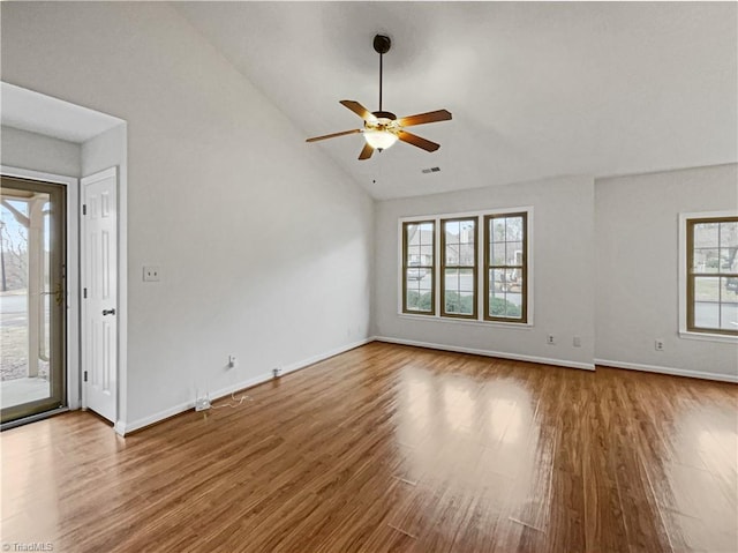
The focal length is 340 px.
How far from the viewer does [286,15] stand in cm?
324

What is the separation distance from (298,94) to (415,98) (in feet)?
4.68

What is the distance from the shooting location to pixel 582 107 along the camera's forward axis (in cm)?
371

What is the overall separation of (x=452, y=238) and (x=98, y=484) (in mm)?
5376

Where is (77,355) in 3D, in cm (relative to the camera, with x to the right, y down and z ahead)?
(-294, 79, 347)

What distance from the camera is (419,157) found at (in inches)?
200

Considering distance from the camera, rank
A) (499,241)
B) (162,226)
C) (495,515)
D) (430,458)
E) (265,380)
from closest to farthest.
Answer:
(495,515)
(430,458)
(162,226)
(265,380)
(499,241)

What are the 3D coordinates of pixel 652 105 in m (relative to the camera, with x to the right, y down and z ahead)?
(2.91, -1.76, 3.53)

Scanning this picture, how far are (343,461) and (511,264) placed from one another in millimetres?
4134

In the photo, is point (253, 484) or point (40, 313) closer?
point (253, 484)

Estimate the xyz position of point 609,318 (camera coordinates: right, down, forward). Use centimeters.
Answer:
(354, 61, 506)

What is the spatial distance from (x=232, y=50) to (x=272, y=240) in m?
2.10

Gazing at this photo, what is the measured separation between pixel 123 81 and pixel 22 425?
314 cm

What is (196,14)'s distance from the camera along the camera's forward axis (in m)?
3.29

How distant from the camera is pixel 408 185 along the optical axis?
594 cm

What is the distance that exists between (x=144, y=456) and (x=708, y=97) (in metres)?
5.95

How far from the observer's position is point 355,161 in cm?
541

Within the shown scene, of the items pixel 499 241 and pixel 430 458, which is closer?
pixel 430 458

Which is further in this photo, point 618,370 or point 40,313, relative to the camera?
point 618,370

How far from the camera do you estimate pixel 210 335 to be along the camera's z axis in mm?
3648

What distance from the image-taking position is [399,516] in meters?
2.00

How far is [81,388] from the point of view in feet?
11.4

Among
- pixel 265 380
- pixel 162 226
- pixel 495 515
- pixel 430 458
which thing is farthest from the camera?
pixel 265 380
